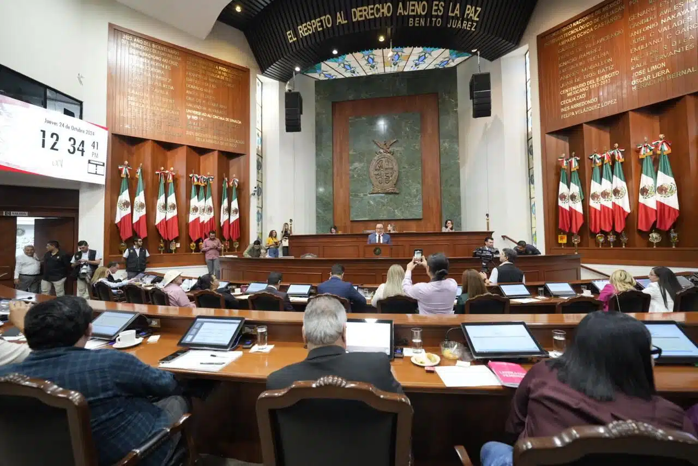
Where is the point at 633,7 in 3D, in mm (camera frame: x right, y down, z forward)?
(5484, -4335, 6191)

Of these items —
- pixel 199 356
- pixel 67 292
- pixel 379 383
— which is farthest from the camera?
pixel 67 292

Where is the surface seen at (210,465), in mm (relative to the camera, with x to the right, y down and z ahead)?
(-813, 1369, 1892)

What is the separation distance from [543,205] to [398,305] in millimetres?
6467

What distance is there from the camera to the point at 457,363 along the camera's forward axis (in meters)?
1.67

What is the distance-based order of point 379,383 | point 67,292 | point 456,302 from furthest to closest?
point 67,292, point 456,302, point 379,383

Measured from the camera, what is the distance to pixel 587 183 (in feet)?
23.4

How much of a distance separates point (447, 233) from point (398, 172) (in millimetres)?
4197

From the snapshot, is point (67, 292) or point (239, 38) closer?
point (67, 292)

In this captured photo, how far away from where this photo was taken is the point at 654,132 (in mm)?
6238

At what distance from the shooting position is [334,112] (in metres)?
11.5

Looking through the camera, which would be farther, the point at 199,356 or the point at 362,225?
the point at 362,225

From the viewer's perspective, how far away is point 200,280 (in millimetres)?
4473

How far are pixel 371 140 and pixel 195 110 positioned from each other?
5546 mm

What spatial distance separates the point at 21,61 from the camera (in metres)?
5.25

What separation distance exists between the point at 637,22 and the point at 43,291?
1217 cm

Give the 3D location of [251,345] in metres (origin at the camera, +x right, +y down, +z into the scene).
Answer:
(-0.62, 0.72, 2.04)

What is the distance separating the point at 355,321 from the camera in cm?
200

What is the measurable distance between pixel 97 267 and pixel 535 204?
9793mm

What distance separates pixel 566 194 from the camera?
7.52 metres

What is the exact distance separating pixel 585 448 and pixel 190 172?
29.5 feet

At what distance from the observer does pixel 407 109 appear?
436 inches
